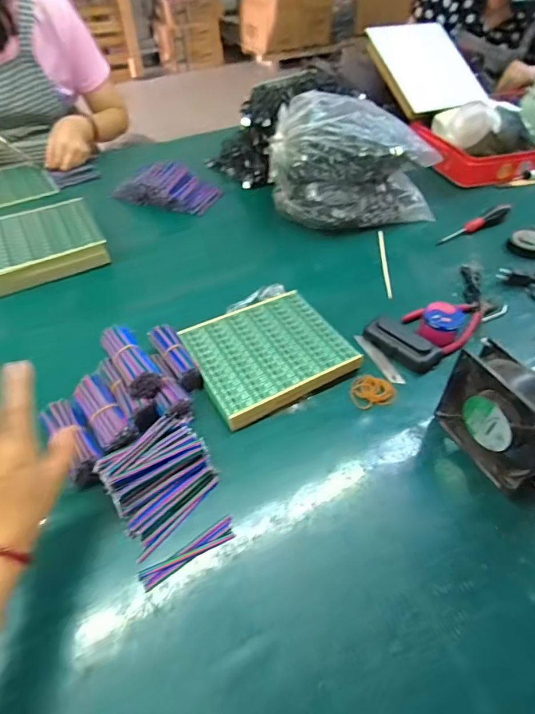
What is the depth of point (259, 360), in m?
0.573
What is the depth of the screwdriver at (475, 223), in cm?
80.0
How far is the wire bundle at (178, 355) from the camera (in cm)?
57.4
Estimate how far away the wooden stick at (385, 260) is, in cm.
74.0
